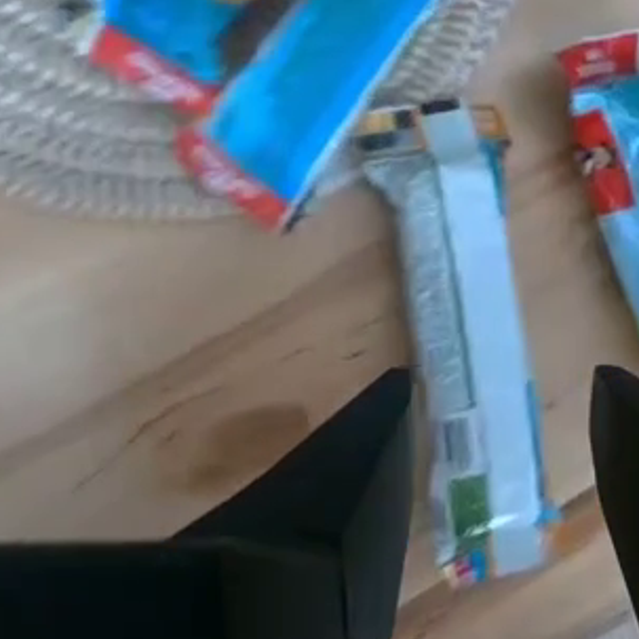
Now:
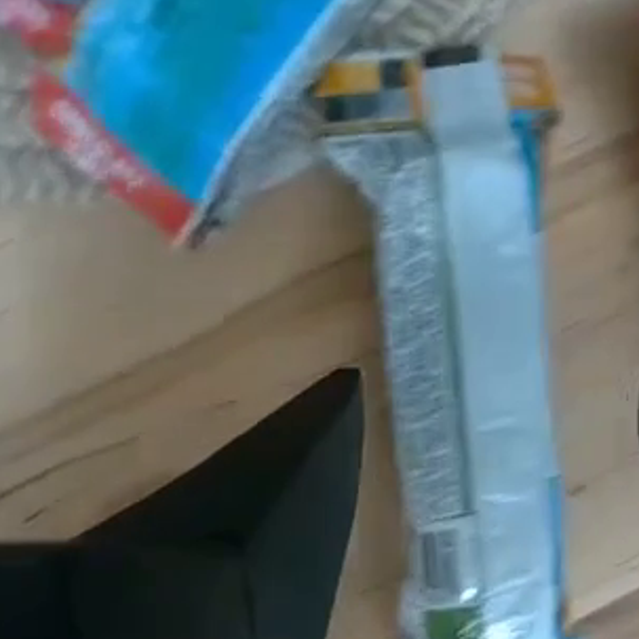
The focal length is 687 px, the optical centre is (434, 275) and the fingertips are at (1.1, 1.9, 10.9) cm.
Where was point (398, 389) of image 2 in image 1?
[421, 321]
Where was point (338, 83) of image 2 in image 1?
[369, 127]
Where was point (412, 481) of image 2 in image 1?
[434, 384]
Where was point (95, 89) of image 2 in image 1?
[226, 136]
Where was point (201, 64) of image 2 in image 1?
[294, 117]
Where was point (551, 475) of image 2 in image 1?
[528, 380]
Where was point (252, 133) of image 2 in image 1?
[327, 158]
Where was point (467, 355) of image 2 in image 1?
[465, 296]
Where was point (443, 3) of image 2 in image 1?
[431, 74]
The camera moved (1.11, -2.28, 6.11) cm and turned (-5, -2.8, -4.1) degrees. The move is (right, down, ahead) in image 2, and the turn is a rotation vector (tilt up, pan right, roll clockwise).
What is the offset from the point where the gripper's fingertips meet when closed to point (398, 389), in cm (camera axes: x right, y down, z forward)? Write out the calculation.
Same point in image 1: (421, 321)
Lens distortion: small
Without the rotation = (421, 321) rotated by (5, 2.8, 4.1) degrees = (453, 261)
Shift in y = 261 - 389 = -128 px
Pixels from centre = 261 - 275 = -14 px
Depth = (focal length × move down - pixels from centre × move ahead) / shift = (687 × (-2.28) - (-14) × 6.11) / (-128) = (-1566.36 - (-85.54)) / (-128) = -1480.82 / (-128) = 11.6 cm
Right of the camera = (x - centre x) × depth / focal length = (398 - 434) × 11.6 / 687 = -0.6 cm
Down from the camera = (y - centre y) × depth / focal length = (389 - 275) × 11.6 / 687 = 1.9 cm
Offset = (right, down, depth) - fingertips = (-0.6, 1.9, 11.6) - (1.1, 1.9, 10.9) = (-1.7, 0.0, 0.7) cm
Is that point where the fingertips would close? maybe
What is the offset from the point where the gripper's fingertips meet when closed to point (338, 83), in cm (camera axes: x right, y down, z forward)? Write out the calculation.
Same point in image 1: (369, 127)
Lens distortion: small
Without the rotation = (369, 127) rotated by (5, 2.8, 4.1) degrees = (415, 60)
Shift in x = 415 - 338 = 77 px
Pixels from centre = 415 - 434 = -19 px
Depth = (focal length × move right - pixels from centre × move ahead) / shift = (687 × 1.11 - (-19) × 6.11) / 77 = (762.57 - (-116.09)) / 77 = 878.66 / 77 = 11.4 cm
Right of the camera = (x - centre x) × depth / focal length = (338 - 434) × 11.4 / 687 = -1.6 cm
Down from the camera = (y - centre y) × depth / focal length = (83 - 275) × 11.4 / 687 = -3.2 cm
Offset = (right, down, depth) - fingertips = (-1.6, -3.2, 11.4) - (1.1, 1.9, 10.9) = (-2.7, -5.1, 0.5) cm
Is that point where the fingertips would close? no
